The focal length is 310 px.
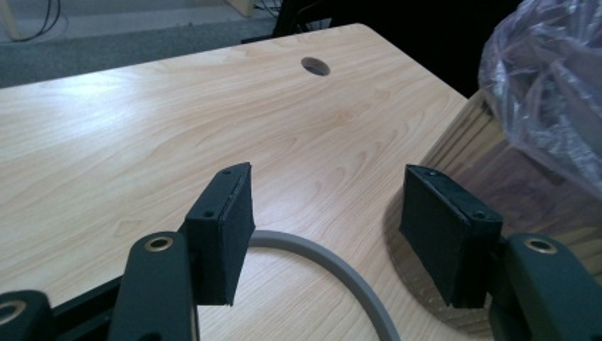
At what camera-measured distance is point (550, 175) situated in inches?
6.92

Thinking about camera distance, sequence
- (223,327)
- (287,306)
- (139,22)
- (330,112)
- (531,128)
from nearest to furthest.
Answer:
(531,128)
(223,327)
(287,306)
(330,112)
(139,22)

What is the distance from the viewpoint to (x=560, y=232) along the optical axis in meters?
0.18

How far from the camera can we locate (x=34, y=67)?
115.2 centimetres

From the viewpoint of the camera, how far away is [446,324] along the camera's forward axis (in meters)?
0.27

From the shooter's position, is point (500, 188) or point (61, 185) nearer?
point (500, 188)

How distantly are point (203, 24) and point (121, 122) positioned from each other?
5.385ft

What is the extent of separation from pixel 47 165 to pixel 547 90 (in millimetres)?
361

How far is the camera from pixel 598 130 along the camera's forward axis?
0.16m

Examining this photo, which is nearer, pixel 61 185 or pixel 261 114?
pixel 61 185

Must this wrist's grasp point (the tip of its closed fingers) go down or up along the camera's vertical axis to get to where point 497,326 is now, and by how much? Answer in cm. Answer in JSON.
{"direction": "down", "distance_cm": 2.6}

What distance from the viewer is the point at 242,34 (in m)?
1.77

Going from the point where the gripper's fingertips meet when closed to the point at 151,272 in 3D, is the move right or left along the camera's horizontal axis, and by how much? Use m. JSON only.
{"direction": "left", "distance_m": 0.038}

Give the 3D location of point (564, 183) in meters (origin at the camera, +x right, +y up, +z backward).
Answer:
(0.148, -0.007, -0.171)

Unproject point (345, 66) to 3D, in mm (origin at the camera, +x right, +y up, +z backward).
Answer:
(76, 176, -519)

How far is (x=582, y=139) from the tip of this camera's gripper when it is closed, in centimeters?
14.9

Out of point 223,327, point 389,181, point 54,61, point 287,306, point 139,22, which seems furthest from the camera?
point 139,22

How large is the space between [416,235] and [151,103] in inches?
12.69

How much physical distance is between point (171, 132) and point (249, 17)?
6.122 feet

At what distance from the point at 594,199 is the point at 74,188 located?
0.35m

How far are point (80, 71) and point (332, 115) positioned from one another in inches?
49.31

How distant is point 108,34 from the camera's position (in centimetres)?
140.3

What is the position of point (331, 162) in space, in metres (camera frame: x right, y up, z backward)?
(0.036, 0.009, -0.360)

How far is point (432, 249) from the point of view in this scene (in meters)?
0.09

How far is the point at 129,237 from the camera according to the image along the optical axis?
0.24 metres

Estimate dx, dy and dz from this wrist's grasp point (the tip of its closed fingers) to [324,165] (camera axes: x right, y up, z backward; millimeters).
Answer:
(17, 13, -239)

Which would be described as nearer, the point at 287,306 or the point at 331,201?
the point at 287,306
